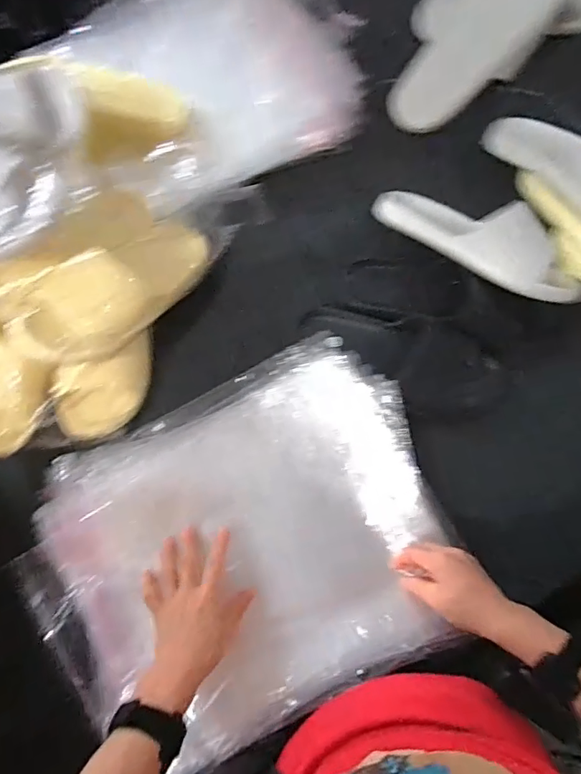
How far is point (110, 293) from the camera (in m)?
0.549
